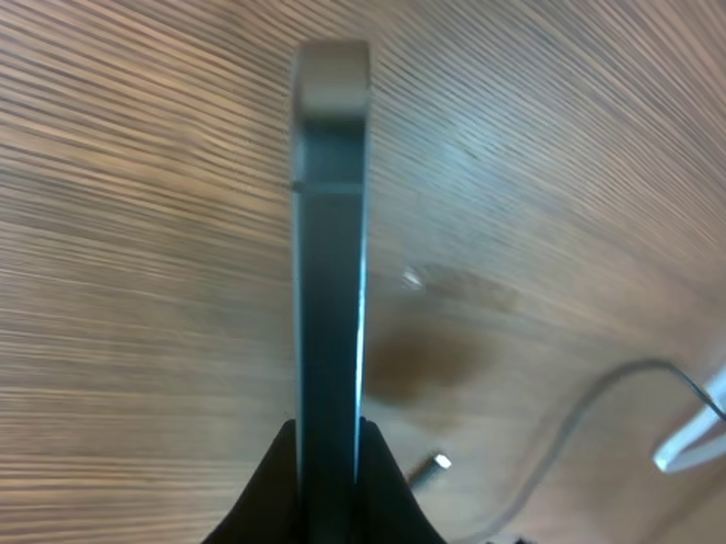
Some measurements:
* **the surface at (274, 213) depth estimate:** 6.8 inches
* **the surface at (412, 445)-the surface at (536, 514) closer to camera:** the surface at (412, 445)
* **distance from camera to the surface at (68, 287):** 6.1 inches
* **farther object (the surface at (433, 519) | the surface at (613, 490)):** the surface at (613, 490)
